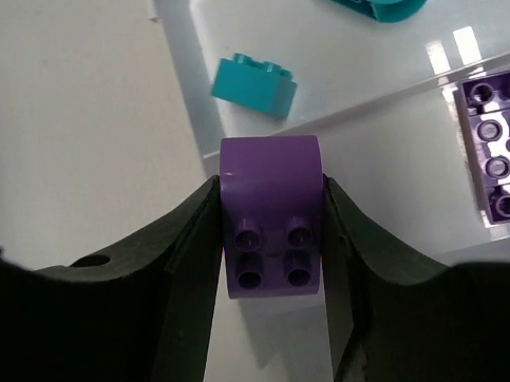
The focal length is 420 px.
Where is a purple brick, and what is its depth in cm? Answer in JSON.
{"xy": [271, 174], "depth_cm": 12.7}
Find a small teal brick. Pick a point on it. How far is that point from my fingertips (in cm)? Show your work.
Where the fingertips would meet: pixel (274, 187), depth ≈ 14.9 cm
Small teal brick: pixel (260, 87), depth ≈ 19.4 cm
Ahead = object depth − fingertip depth = 19.4 − 14.9 = 4.5 cm
Right of the fingertips ≈ -0.8 cm
Down from the fingertips ≈ -4.2 cm
Straight-line distance = √(ahead² + right² + down²) = √(4.5² + (-0.8)² + (-4.2)²) = 6.2 cm
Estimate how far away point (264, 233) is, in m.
0.131
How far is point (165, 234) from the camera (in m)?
0.092
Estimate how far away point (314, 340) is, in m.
0.218
